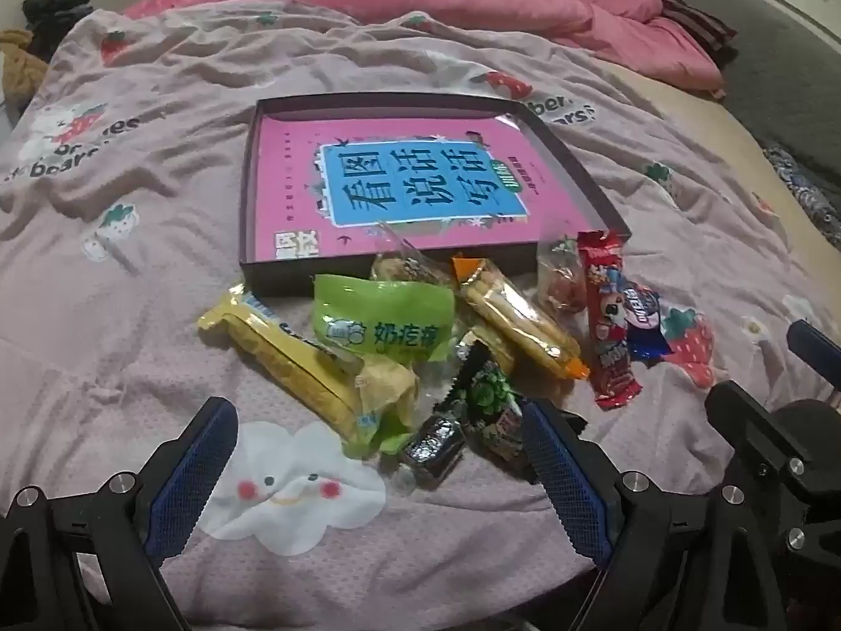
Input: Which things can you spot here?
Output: Wrapped snacks, pink book, dark box, patterned bedding, gripper jaws
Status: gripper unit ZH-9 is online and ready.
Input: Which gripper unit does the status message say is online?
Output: ZH-9
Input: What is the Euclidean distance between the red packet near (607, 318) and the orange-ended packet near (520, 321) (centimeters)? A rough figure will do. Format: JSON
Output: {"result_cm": 6}
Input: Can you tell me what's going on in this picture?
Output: Black and blue gripper jaws reach over a bed where assorted wrapped snacks lie in front of a shallow dark box holding a pink book with Chinese writing.
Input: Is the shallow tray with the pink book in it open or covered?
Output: Open, with no lid on
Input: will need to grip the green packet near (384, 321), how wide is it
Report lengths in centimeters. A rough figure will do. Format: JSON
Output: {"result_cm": 4}
